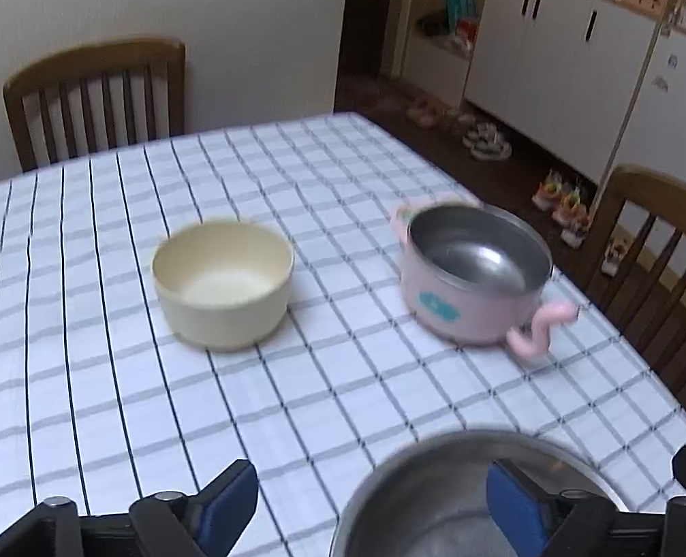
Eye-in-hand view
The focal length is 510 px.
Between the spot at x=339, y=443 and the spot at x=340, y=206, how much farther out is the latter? About 9.0 inches.
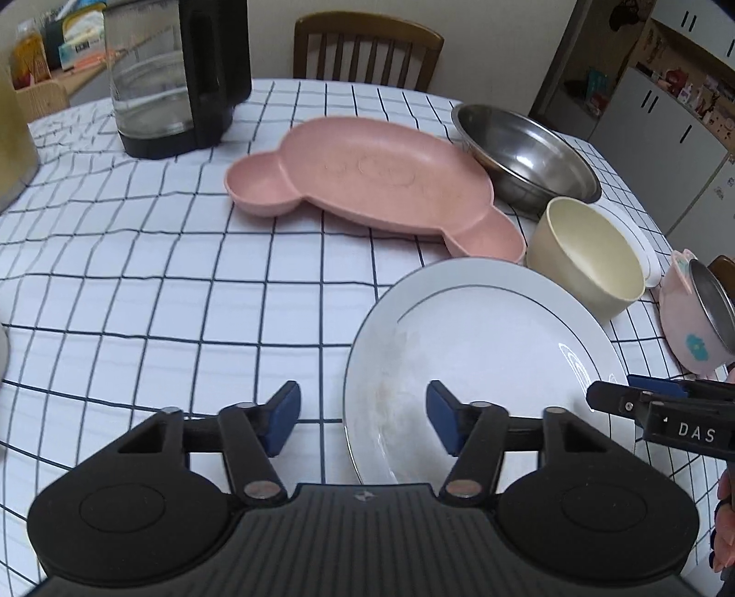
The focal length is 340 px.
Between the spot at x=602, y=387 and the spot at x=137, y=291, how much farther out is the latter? About 1.5 inches.
